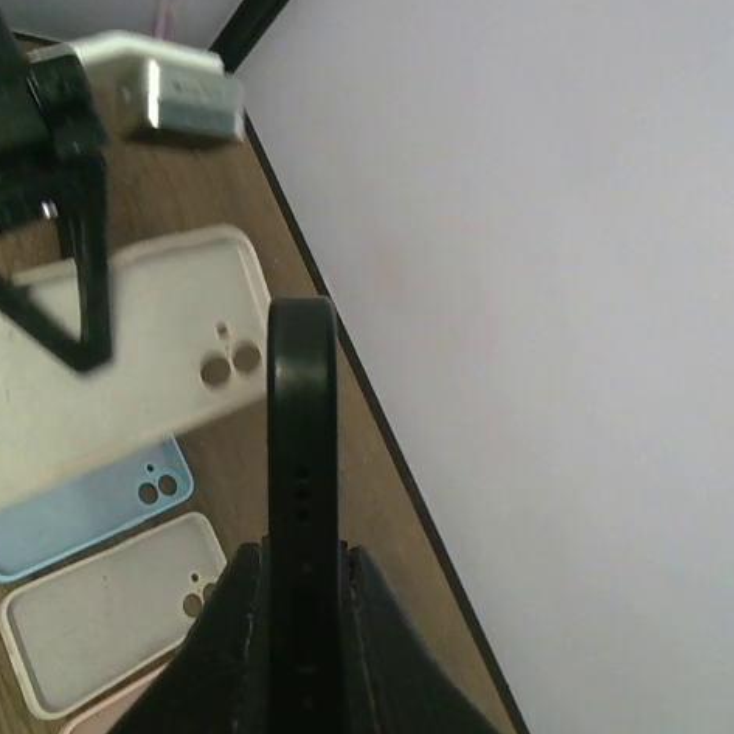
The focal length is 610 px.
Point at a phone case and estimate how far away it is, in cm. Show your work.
Pixel: (83, 627)
Endpoints: (94, 558), (141, 666)
Size in pixels = √((141 − 94)² + (666 − 558)²) = 118 px
Actual size ≈ 7.4 cm
Distance from the camera = focal length × actual size / size in pixels = 610 × 7.4 / 118 = 38.3 cm
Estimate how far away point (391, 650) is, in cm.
6.3
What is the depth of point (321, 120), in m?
0.664
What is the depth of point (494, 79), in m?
0.527
